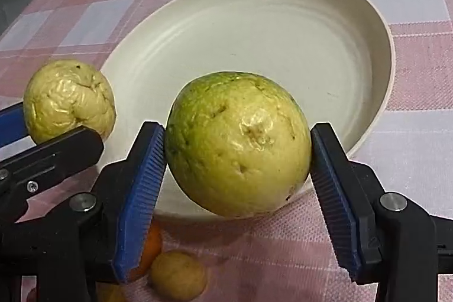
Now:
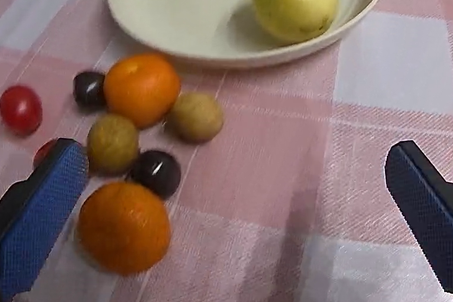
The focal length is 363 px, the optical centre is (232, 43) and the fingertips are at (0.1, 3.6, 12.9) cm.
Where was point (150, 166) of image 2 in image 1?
out of view
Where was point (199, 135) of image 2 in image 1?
[182, 297]
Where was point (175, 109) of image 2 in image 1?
[151, 277]
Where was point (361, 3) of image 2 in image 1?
[370, 100]
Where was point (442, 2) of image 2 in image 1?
out of view
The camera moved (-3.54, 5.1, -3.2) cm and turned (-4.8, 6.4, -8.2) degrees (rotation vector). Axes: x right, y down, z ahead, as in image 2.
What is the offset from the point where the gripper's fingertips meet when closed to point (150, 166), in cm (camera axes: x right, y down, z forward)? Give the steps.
Same point in image 1: out of view, so can't triangulate
Depth ≈ 14.9 cm
Right of the camera ≈ -3.6 cm
Down from the camera ≈ 5.4 cm
Offset = (right, down, depth) - fingertips = (-3.6, 5.4, 14.9) - (0.1, 3.6, 12.9) = (-3.7, 1.8, 2.0) cm
Would closing now pinch that exact spot? no
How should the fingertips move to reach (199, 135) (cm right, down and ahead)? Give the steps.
Same point in image 1: (182, 297)
Lens distortion: too large to triangulate
Depth ≈ 16.3 cm
Right of the camera = (x - centre x) * depth / focal length = (199 - 232) * 16.3 / 363 = -1.5 cm
Down from the camera = (y - centre y) * depth / focal length = (135 - 43) * 16.3 / 363 = 4.1 cm
Offset = (right, down, depth) - fingertips = (-1.5, 4.1, 16.3) - (0.1, 3.6, 12.9) = (-1.6, 0.5, 3.4) cm
Would closing now pinch that exact spot? no
